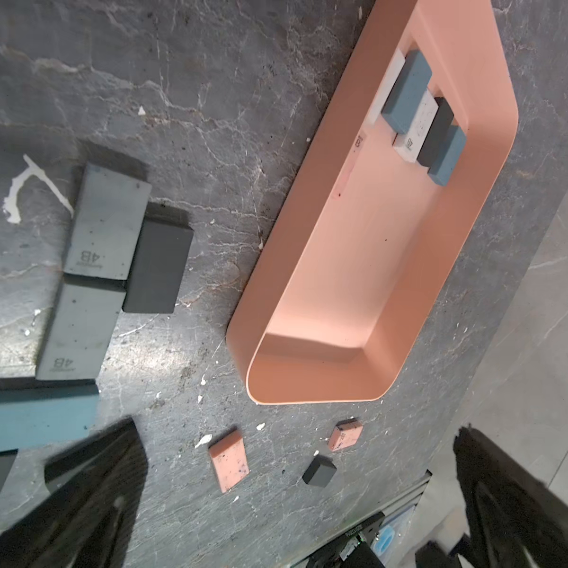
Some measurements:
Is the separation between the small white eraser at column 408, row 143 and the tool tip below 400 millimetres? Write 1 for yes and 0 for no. 1
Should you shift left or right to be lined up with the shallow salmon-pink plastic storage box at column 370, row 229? Right
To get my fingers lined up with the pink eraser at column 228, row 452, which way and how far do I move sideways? Left 5.4 centimetres
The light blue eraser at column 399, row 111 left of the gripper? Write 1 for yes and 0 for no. 0
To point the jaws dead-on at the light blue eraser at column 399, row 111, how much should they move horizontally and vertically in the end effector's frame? Right 6.8 centimetres, up 8.1 centimetres
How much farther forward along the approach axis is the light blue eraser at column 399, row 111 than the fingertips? 18.4 centimetres
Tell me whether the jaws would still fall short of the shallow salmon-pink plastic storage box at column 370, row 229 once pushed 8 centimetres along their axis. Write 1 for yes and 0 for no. 1
